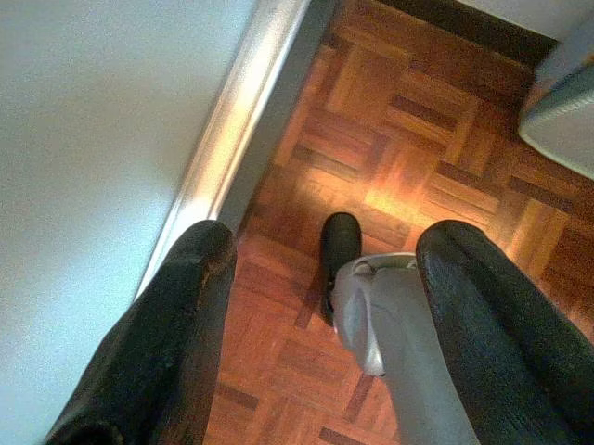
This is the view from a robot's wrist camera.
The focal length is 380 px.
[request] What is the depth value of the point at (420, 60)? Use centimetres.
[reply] 66.8 cm
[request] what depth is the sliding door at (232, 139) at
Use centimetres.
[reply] 55.4 cm
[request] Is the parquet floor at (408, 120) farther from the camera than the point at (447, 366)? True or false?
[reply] true
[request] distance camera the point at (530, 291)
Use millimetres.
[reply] 69 mm
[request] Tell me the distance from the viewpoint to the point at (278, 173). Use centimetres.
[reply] 67.3 cm
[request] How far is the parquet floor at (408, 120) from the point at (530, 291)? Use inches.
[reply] 25.7 in
